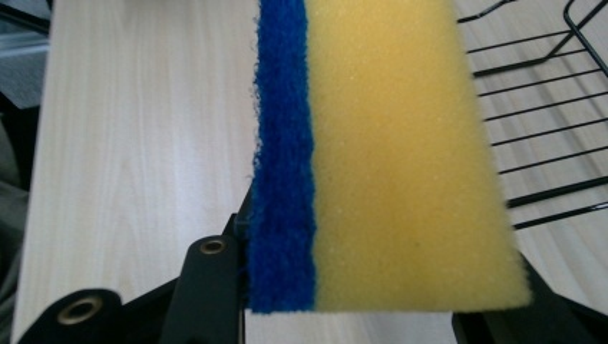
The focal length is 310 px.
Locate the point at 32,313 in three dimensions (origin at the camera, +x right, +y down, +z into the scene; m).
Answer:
(-0.175, 0.092, 0.201)

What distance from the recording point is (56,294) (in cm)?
20.4

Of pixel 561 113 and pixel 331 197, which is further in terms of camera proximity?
pixel 561 113

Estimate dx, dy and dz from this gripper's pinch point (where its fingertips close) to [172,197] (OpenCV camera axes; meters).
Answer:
(-0.103, 0.012, 0.113)

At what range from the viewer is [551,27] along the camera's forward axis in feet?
0.866

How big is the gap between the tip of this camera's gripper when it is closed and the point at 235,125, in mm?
152

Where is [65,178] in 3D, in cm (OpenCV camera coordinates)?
(-18.0, 0.5, 23.4)

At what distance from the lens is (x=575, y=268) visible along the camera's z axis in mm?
198

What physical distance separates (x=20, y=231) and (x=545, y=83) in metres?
0.488

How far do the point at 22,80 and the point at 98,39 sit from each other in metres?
1.161

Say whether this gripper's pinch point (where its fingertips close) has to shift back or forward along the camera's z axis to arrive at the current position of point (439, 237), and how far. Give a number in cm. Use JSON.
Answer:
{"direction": "back", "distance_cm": 5.5}

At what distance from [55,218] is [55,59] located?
5.92 inches

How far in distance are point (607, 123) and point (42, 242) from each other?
420mm

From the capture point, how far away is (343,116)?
0.066 m

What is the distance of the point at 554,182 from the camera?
0.716ft

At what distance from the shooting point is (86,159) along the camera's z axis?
0.239m

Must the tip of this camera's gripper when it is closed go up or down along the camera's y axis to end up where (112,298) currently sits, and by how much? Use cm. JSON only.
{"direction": "down", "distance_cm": 2.0}

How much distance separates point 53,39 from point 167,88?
130 mm

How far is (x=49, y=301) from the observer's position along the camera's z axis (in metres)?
0.202

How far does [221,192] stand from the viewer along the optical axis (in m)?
0.225

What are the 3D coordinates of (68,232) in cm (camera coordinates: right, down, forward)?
(-16.6, 4.3, 21.9)

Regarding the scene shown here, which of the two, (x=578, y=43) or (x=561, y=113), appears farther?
(x=578, y=43)

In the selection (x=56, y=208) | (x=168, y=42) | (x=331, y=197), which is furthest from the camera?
(x=168, y=42)

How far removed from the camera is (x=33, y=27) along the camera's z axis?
114.2 centimetres

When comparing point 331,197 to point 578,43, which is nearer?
point 331,197

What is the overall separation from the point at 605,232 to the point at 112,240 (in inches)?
13.11

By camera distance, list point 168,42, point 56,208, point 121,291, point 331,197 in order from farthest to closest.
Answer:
point 168,42, point 56,208, point 121,291, point 331,197
